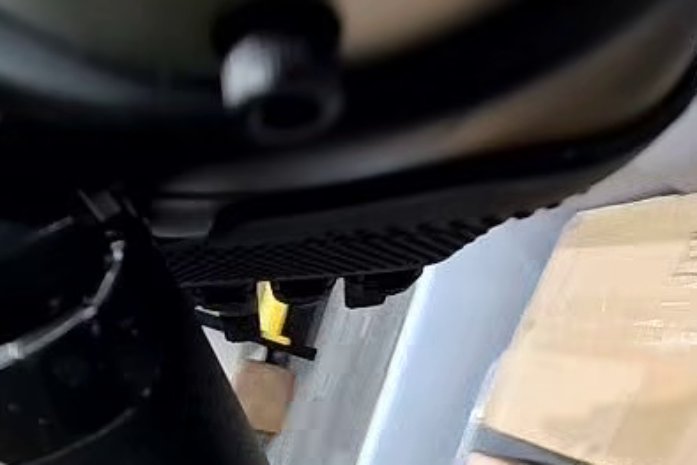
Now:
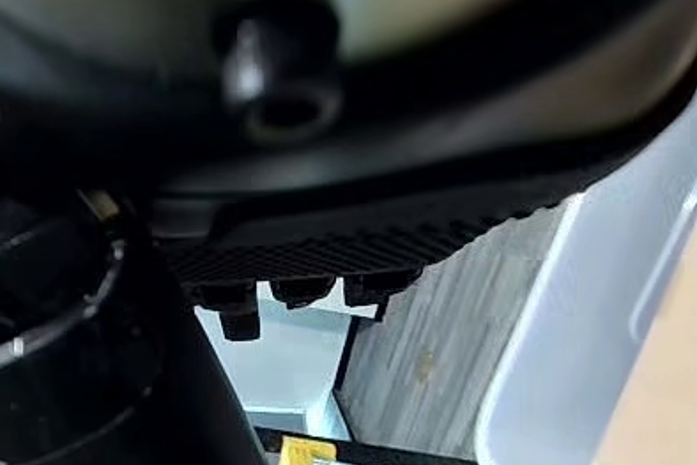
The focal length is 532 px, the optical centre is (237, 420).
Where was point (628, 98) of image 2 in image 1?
on the gripper
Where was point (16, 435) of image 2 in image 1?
on the gripper
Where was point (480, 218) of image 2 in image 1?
on the gripper
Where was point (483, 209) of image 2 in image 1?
on the gripper
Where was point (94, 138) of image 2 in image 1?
on the gripper
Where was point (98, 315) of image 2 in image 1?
on the gripper
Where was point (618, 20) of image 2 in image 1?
on the gripper
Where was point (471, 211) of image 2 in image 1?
on the gripper
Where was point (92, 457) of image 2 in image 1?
on the gripper
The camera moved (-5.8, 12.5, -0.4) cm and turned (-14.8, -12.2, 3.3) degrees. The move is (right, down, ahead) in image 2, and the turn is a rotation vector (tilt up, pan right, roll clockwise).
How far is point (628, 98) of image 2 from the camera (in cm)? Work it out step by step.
Same point in image 1: it moves with the camera, so can't triangulate
Depth: about 5.6 cm
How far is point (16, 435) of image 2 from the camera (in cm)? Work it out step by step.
Same point in image 1: it moves with the camera, so can't triangulate
Depth: about 6.1 cm
